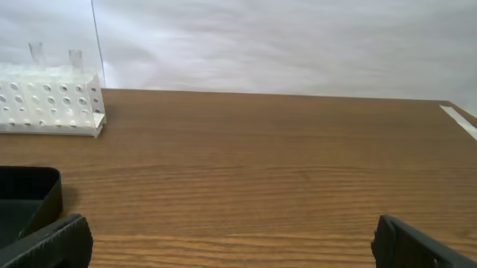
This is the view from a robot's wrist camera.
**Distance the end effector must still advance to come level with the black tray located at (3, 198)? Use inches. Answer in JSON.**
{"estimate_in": 5.9}

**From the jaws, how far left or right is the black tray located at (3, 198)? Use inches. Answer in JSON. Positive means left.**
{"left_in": 10.5}

